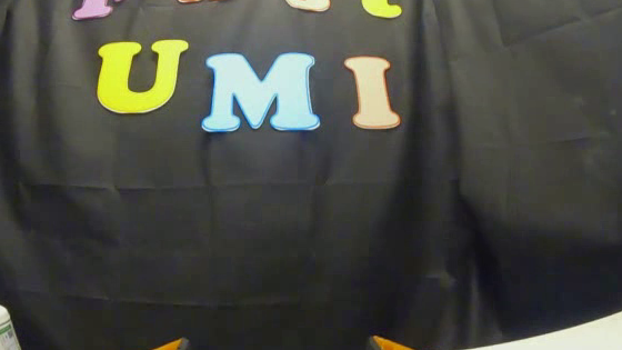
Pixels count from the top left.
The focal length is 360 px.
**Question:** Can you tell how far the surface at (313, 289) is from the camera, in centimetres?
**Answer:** 105.5 centimetres.

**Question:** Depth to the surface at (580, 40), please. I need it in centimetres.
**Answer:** Depth: 78.8 centimetres.

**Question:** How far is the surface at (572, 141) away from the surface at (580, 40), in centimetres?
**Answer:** My estimate is 36.2 centimetres.

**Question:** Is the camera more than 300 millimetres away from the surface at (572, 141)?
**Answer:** Yep

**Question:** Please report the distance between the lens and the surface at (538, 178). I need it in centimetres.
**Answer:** 90.2 centimetres from the camera.

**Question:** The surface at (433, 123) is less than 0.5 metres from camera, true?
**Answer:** Nope

